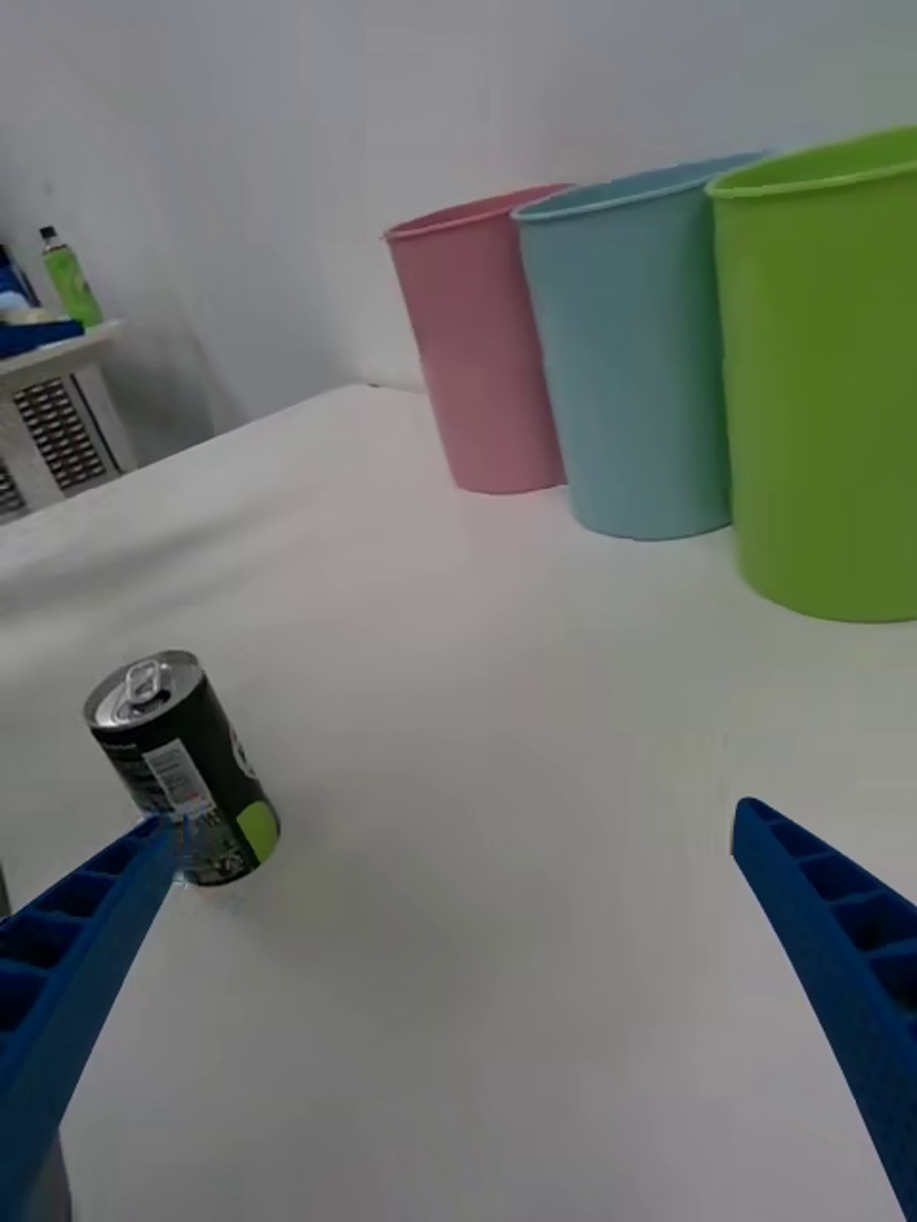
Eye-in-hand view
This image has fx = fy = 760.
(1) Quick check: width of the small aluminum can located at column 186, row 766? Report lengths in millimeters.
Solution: ~50 millimeters
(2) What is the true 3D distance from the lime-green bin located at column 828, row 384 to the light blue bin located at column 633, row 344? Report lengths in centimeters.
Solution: ~14.6 centimeters
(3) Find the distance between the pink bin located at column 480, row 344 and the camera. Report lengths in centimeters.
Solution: ~59.3 centimeters
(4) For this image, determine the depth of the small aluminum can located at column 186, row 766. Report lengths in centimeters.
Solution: ~31.9 centimeters
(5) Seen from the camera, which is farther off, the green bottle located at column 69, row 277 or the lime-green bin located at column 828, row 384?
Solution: The green bottle
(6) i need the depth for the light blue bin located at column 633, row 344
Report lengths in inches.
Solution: ~18.4 inches
